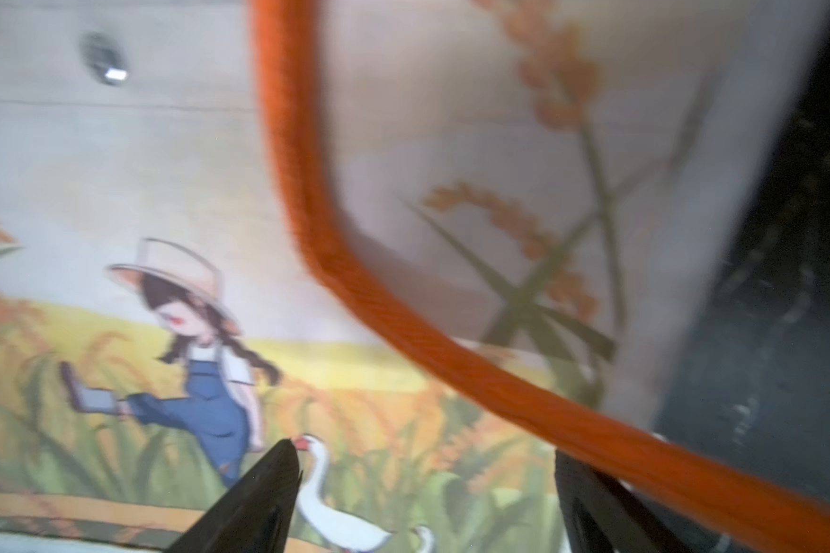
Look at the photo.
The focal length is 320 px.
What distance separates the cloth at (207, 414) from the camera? about 0.135 m
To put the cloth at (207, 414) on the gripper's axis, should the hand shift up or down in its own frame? down
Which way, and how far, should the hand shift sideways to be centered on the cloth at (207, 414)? left by 0.095 m
